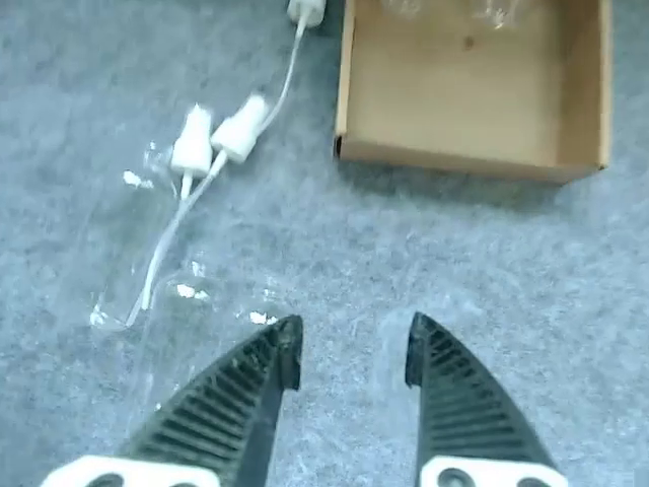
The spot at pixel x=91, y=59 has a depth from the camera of 0.294 m.
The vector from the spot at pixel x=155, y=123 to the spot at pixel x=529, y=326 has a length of 0.265 m.
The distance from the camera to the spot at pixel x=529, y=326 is 0.283 m.
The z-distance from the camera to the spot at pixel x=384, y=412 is 0.272 m.
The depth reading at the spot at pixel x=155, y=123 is 0.289 m.
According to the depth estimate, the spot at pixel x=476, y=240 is 0.289 m from the camera.
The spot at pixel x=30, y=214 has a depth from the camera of 0.277 m.
